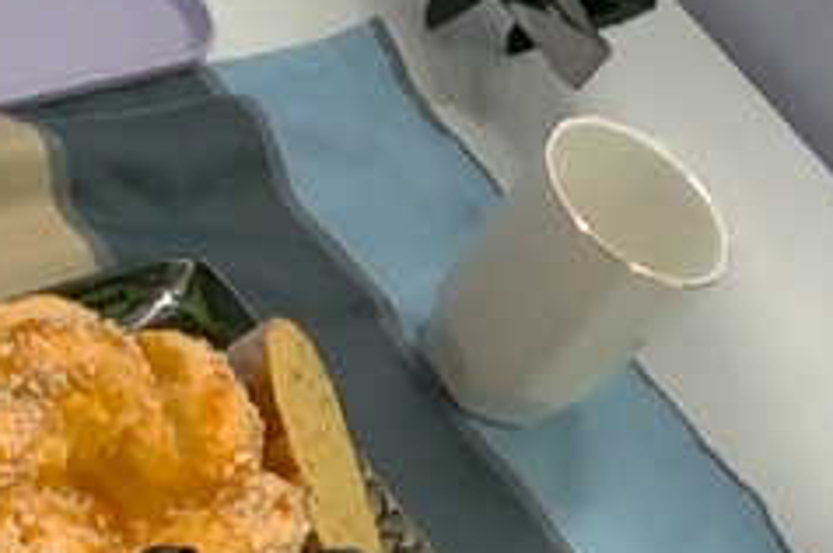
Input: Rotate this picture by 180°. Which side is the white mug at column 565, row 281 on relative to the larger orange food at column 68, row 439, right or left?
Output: left
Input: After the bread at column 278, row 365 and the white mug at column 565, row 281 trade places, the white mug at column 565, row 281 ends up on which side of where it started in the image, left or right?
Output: left
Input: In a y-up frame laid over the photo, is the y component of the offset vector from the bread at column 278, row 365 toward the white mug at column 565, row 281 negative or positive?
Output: positive
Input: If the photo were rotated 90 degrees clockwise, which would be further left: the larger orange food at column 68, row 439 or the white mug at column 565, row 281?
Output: the larger orange food
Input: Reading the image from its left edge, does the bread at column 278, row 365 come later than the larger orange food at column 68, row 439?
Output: yes
